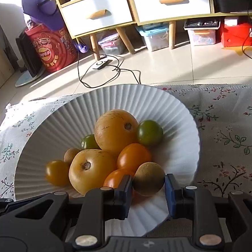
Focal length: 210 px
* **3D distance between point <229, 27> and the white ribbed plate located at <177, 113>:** 36.1 inches.
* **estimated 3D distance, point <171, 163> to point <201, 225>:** 5.0 inches.
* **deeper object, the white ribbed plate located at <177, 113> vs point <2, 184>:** Point <2, 184>.
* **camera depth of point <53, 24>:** 43.0 inches.
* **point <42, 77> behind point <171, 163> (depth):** 44.8 inches.
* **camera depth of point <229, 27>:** 34.0 inches.
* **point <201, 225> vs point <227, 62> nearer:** Point <201, 225>.
